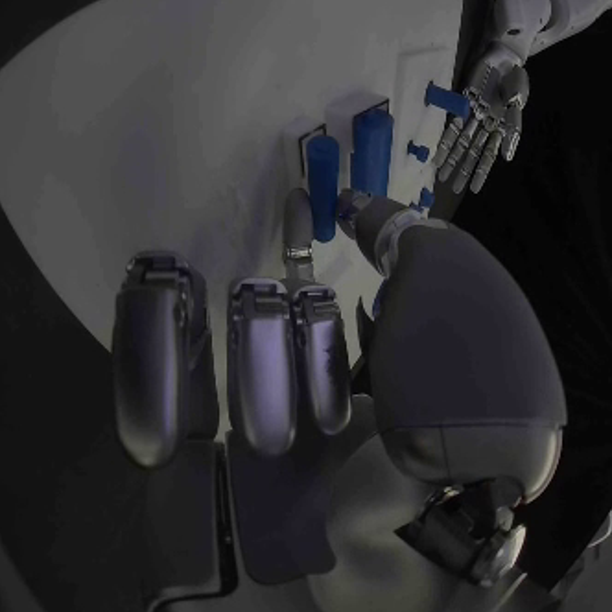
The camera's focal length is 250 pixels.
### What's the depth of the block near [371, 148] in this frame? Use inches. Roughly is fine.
5 inches

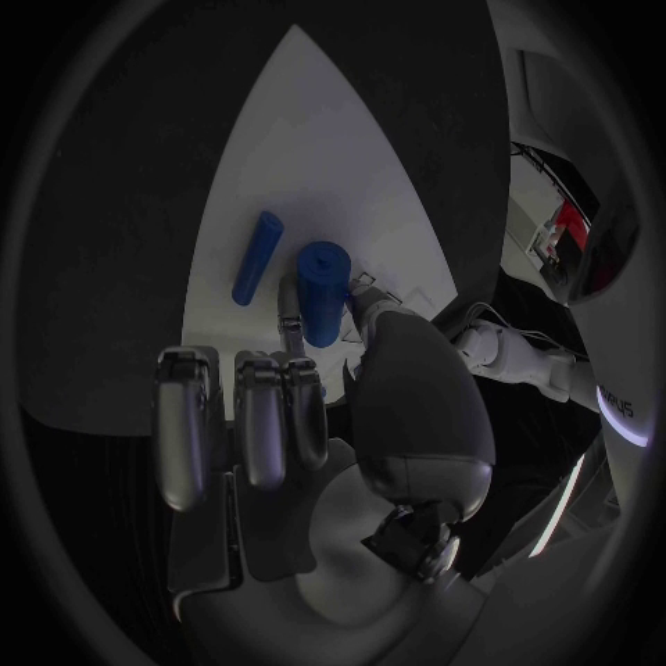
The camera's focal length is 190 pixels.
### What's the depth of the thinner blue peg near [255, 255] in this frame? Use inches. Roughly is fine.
4 inches

